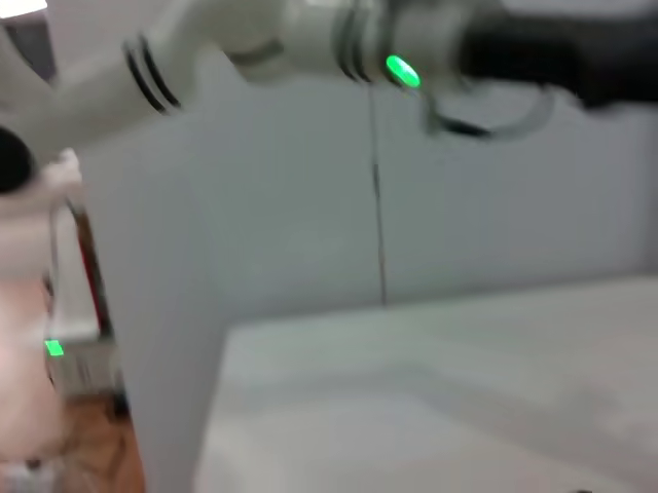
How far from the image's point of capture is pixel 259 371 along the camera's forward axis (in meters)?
0.702

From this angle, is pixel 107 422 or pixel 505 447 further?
pixel 107 422

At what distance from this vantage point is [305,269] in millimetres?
858

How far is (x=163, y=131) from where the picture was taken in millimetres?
796

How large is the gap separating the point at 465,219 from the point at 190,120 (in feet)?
1.273

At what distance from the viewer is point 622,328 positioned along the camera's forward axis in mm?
751

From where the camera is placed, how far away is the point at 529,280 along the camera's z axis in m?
0.890

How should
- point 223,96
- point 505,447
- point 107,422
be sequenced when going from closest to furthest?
point 505,447 < point 223,96 < point 107,422

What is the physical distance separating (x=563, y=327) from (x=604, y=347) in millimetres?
65

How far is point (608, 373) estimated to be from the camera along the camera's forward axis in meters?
0.648

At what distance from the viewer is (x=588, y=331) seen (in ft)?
2.452

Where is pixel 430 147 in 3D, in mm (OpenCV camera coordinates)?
(125, -134, 827)

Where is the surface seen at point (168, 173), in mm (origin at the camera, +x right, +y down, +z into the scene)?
(-218, -98, 810)

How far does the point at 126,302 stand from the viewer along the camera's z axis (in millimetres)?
851

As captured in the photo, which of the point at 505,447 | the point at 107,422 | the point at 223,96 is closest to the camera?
the point at 505,447

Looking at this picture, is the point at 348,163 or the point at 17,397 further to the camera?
the point at 17,397

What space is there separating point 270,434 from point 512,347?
30.5 centimetres

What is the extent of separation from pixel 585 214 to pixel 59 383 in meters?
1.659

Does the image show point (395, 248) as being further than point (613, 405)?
Yes

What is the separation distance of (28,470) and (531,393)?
147.3 centimetres

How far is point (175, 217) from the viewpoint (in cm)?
82.4

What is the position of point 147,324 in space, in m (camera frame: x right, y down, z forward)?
(-0.260, 0.105, 0.862)

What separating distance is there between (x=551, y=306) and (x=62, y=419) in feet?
5.023
